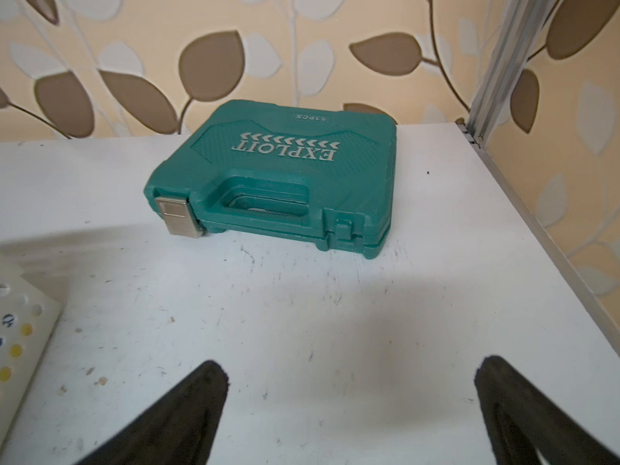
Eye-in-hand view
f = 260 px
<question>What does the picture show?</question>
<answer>A closed teal plastic case lies on a white surface in front of patterned wallpaper, with two dark gripper fingers in the foreground.</answer>
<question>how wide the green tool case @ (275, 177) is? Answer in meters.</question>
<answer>0.241</answer>
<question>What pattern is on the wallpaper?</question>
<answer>The wallpaper has brown and pale leaves on thin stems against a peach background.</answer>
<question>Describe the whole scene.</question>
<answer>A teal case with a handle and upside-down lettering lies on a scuffed white surface near a wallpapered corner. At the left edge, part of a pale object with colored dots is visible. Two dark gripper fingers reach in from the bottom, with nothing between them but the bare surface.</answer>
